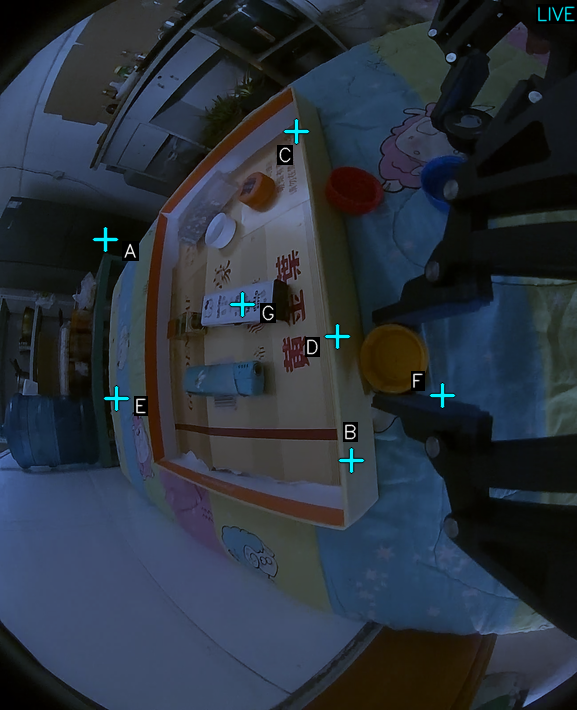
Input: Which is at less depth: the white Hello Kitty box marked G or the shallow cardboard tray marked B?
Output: the shallow cardboard tray
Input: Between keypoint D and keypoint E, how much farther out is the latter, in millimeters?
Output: about 377 mm
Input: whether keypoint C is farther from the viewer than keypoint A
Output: no
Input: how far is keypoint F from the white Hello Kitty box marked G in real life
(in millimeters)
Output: about 129 mm
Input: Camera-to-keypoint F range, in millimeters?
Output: about 108 mm
